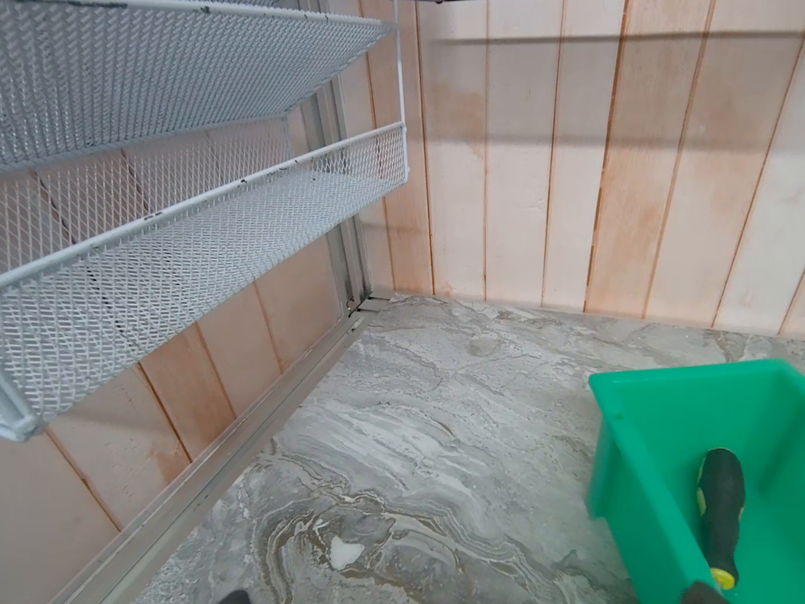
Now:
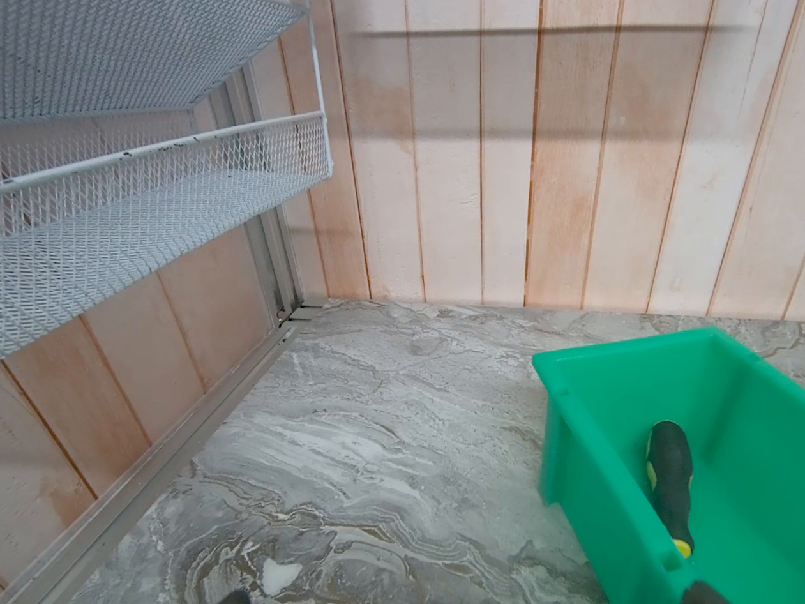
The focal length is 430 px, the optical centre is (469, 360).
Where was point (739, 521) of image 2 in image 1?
[789, 558]
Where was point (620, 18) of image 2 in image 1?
[708, 25]
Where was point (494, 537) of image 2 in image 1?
[539, 542]
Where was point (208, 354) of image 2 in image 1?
[286, 339]
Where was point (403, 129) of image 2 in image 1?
[476, 133]
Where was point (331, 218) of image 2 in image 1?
[402, 215]
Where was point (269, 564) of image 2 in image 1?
[336, 541]
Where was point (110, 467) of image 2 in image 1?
[203, 435]
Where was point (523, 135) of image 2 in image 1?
[596, 141]
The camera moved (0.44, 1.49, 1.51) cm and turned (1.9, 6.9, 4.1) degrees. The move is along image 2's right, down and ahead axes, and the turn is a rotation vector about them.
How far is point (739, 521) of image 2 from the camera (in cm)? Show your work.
In image 1: (789, 558)
Lens distortion: small, but non-square pixels can throw off triangulation
Depth by eye ≈ 24.2 cm
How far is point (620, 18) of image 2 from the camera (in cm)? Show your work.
In image 1: (708, 25)
Lens distortion: small, but non-square pixels can throw off triangulation
Depth by eye ≈ 36.5 cm
